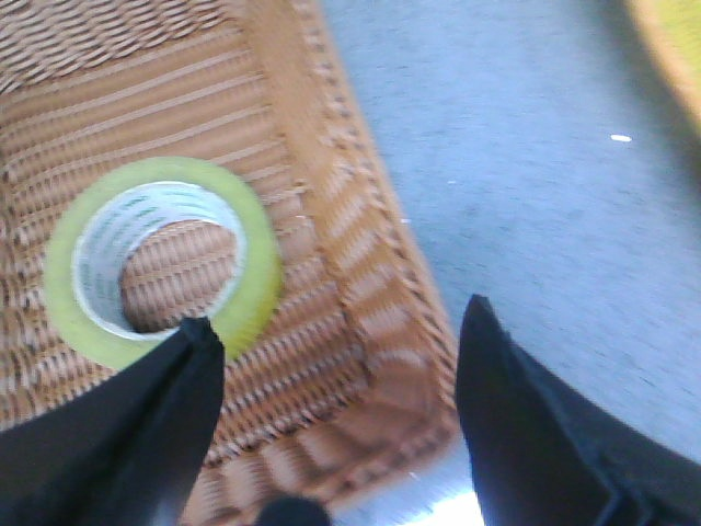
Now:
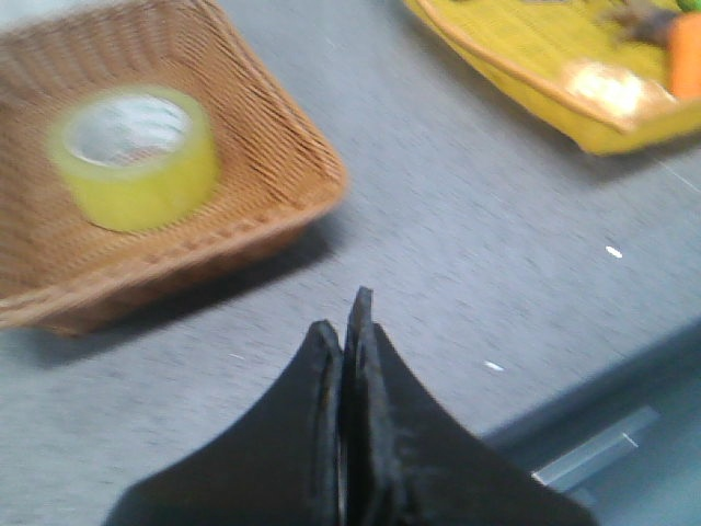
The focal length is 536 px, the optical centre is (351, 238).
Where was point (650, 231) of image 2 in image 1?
out of view
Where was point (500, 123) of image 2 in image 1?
[683, 198]
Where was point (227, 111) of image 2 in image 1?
[292, 153]
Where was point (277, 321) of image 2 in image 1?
out of view
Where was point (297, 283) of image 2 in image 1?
hidden
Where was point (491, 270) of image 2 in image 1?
hidden
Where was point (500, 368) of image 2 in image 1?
out of view
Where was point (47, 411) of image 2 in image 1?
out of view
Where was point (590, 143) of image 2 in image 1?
out of view
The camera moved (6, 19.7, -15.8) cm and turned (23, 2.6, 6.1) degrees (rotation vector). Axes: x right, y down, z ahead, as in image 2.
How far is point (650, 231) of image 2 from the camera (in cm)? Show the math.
Match in image 1: out of view, so can't triangulate
Depth by eye ≈ 40.0 cm
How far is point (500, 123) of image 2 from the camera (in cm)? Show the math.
Match in image 1: (683, 198)
Lens distortion: small
Corrected for the turn = (683, 198) rotated by (-23, -2.6, -6.1) degrees = (668, 382)
Parallax in y = 382 - 123 = 259 px
Pixels from centre = 382 - 238 = 144 px
Depth = (focal length × move down - pixels from centre × move ahead) / parallax = (536 × 19.7 - 144 × (-15.8)) / 259 = (10559.2 - (-2275.2)) / 259 = 12834.4 / 259 = 49.6 cm
